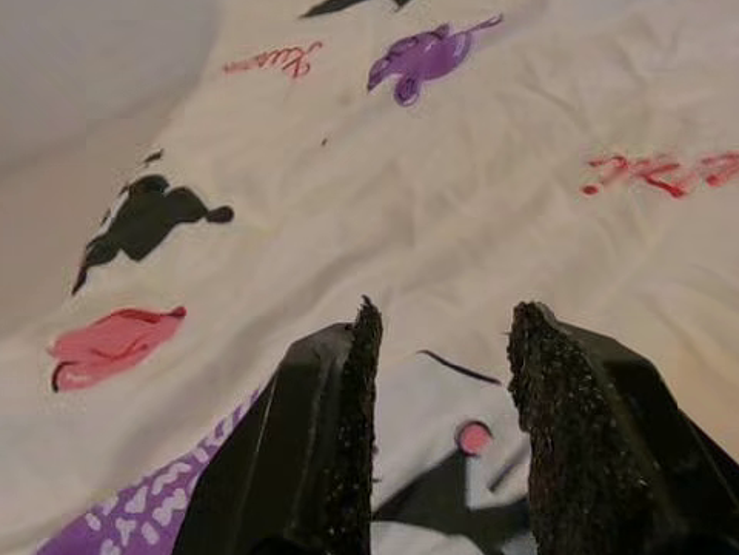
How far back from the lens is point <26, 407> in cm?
32.8cm
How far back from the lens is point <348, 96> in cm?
50.5cm
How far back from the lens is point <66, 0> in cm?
86.7cm
